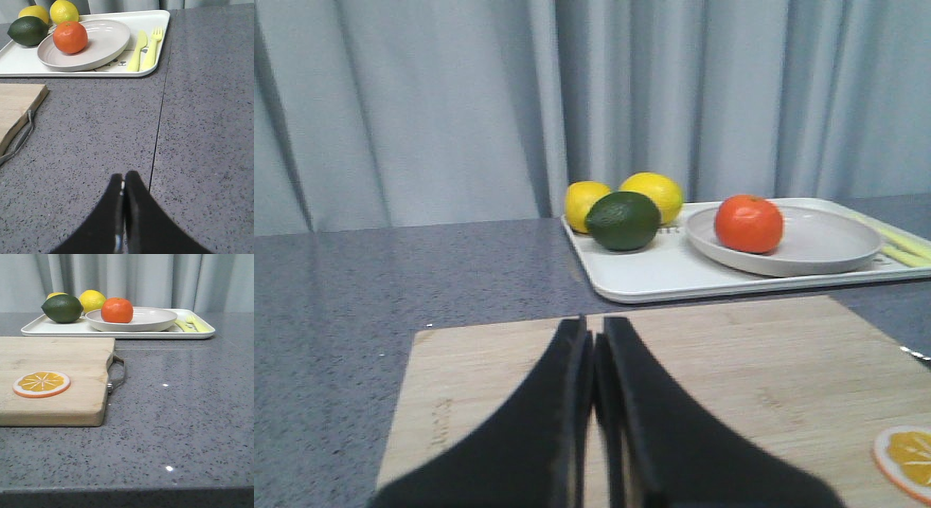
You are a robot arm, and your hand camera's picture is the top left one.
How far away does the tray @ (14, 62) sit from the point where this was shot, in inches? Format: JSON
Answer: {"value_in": 22.6}
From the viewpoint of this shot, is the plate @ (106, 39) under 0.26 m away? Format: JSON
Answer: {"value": false}
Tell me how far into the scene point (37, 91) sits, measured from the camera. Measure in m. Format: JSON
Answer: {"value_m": 0.452}
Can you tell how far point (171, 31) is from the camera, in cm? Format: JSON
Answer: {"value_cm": 57.6}
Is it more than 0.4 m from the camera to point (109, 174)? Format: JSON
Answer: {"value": false}
